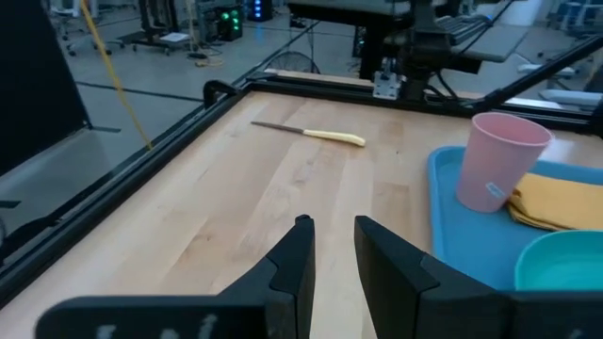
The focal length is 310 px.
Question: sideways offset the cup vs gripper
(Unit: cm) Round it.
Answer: 21 cm right

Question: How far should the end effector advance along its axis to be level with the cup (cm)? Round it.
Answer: 22 cm

